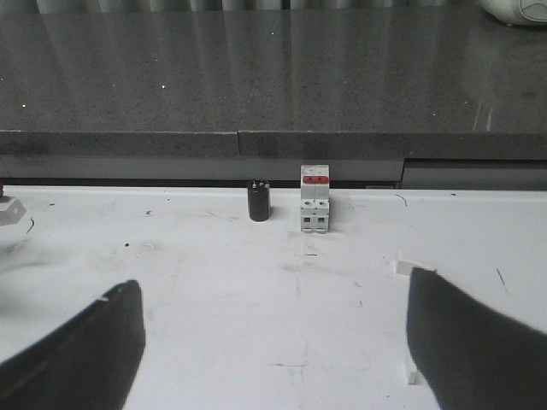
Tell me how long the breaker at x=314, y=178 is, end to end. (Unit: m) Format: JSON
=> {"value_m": 0.085}
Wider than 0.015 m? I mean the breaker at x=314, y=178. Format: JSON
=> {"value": true}
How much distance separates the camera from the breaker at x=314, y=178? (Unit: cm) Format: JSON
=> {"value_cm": 52.1}
